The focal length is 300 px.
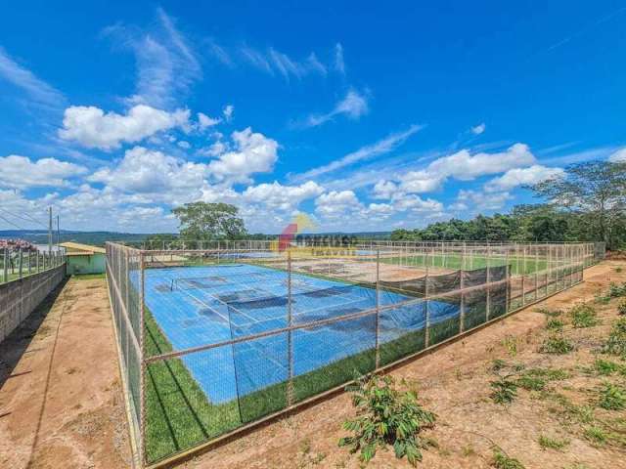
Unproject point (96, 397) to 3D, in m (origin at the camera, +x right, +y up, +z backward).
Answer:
(-4.13, -3.10, -5.64)

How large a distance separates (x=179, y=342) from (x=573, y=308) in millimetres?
14026

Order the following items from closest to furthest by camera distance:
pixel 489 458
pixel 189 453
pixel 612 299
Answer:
pixel 489 458 → pixel 189 453 → pixel 612 299

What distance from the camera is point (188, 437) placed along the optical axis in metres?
4.48

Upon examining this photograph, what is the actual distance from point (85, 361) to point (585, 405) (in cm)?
1009

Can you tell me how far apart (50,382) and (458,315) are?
1000 centimetres

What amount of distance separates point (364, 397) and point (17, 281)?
38.9 feet

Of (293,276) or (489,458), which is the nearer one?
(489,458)

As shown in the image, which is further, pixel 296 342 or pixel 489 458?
pixel 296 342

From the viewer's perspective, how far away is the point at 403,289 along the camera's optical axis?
27.8 feet

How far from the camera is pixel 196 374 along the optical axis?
700 centimetres

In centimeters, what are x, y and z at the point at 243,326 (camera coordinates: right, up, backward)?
(-171, -227, -725)

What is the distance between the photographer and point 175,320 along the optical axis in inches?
468

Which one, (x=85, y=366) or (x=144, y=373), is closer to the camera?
(x=144, y=373)

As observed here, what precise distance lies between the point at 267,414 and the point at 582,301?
1400 cm

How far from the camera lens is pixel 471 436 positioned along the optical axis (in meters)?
3.76

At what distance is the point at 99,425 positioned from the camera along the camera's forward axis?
4.75 m

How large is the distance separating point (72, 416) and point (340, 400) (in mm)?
4584

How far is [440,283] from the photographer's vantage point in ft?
26.8

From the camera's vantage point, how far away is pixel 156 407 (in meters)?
5.42

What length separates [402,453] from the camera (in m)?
3.39

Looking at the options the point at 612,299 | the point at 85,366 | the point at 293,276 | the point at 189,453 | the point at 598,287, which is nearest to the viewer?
the point at 189,453

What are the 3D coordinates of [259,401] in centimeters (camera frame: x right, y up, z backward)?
(-89, -278, -494)
